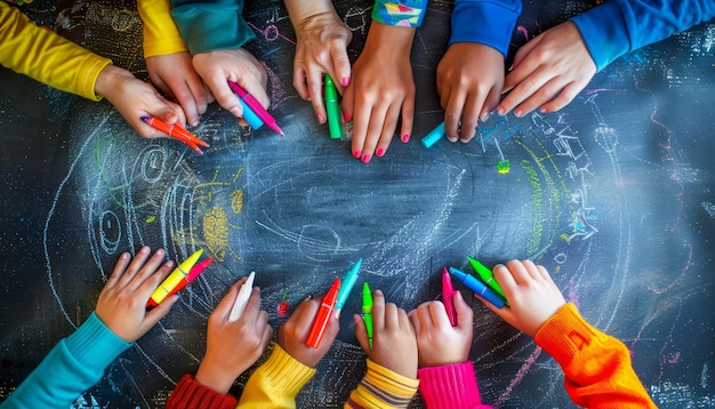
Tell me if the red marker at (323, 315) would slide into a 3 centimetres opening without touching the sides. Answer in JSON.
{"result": true}
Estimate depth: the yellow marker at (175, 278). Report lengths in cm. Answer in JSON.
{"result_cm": 93.4}
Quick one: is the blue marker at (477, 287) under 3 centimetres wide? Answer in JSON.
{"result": true}
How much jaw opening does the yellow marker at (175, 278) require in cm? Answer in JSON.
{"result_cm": 1.4}
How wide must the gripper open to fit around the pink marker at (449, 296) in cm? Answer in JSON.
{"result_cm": 1.3}
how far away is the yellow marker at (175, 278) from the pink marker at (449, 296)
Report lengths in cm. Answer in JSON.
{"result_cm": 31.3}
